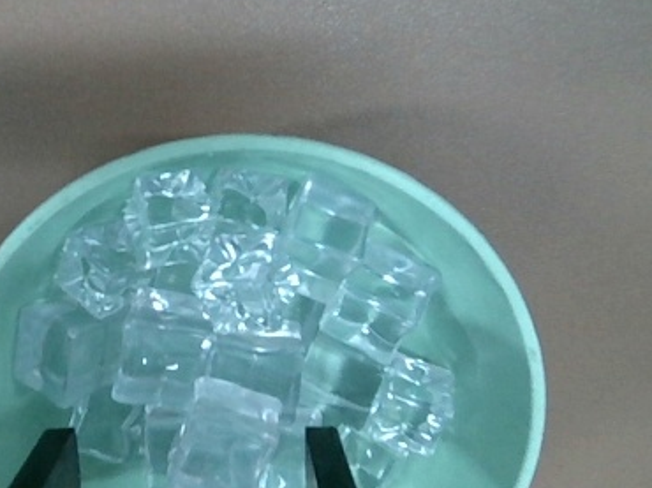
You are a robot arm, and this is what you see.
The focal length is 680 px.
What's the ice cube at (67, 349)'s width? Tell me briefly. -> The width across the ice cube at (67, 349) works out to 2.5 cm.
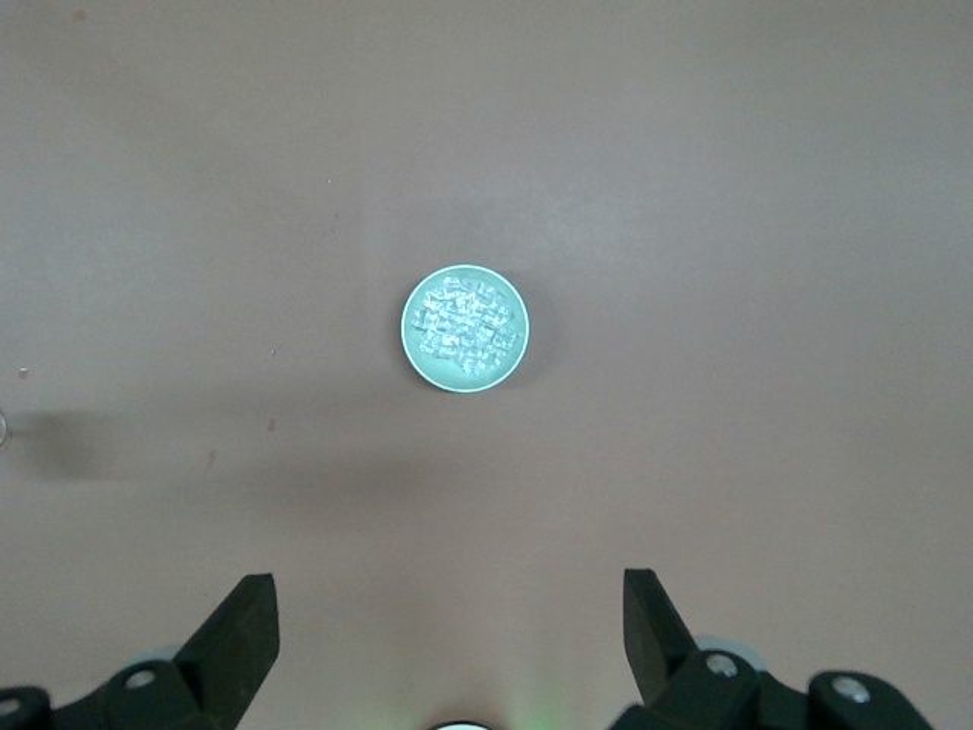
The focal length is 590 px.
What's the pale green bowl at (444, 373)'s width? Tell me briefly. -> The width across the pale green bowl at (444, 373) works out to 13.4 cm.
